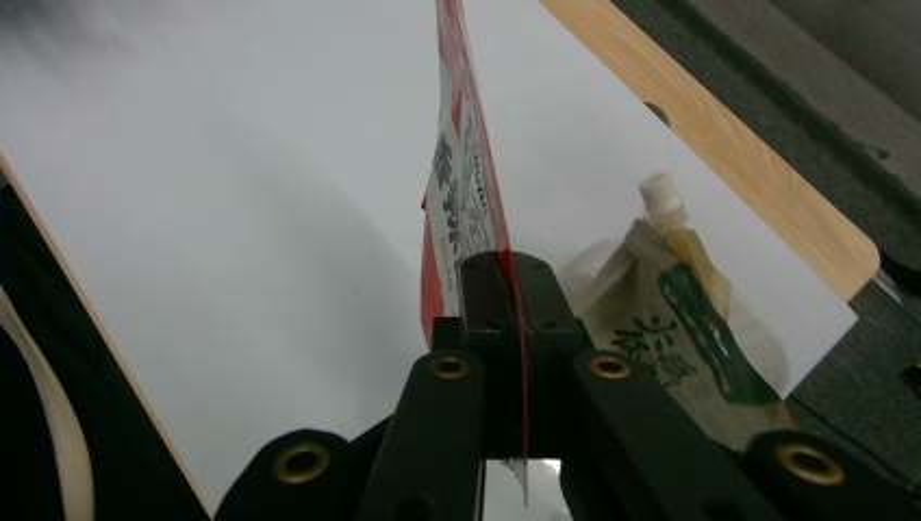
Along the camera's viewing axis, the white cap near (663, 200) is 24cm out.
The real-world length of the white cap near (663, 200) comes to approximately 3cm.
